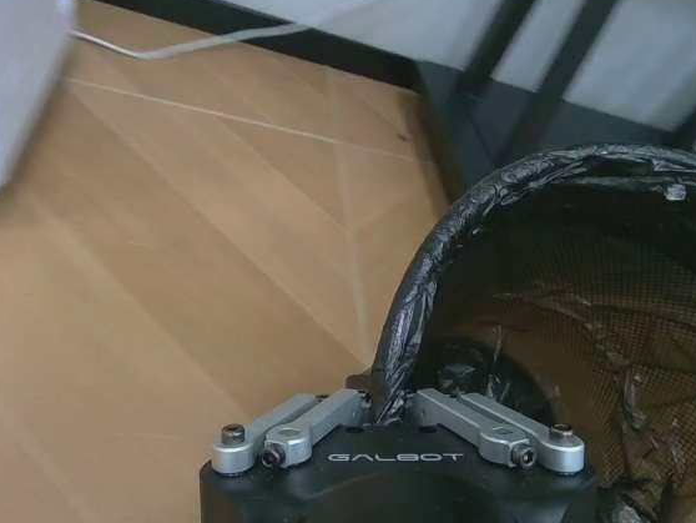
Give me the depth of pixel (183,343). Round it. around 0.49 m
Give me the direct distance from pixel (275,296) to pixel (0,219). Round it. around 0.29 m
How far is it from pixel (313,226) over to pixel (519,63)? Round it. around 0.59 m
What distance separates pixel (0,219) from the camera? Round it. around 0.51 m
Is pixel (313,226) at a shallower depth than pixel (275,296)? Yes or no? no
